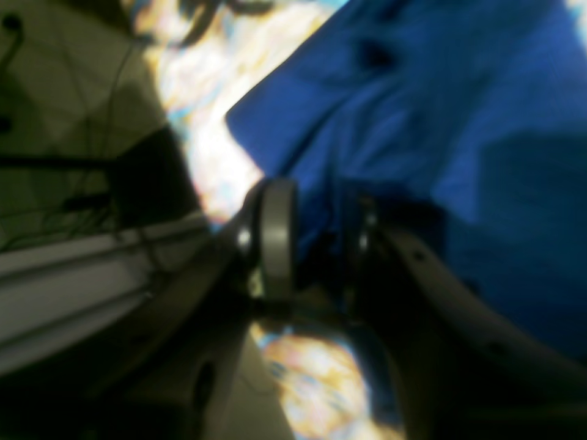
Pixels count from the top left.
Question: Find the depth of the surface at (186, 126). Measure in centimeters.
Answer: Somewhere near 23.5 centimeters.

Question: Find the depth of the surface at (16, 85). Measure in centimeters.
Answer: Somewhere near 133.1 centimeters.

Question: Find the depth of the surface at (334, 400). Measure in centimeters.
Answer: Somewhere near 22.0 centimeters.

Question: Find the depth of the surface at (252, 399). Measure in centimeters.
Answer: Somewhere near 22.4 centimeters.

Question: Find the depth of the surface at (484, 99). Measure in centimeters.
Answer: Somewhere near 14.0 centimeters.

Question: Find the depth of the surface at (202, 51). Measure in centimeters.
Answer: Somewhere near 22.2 centimeters.

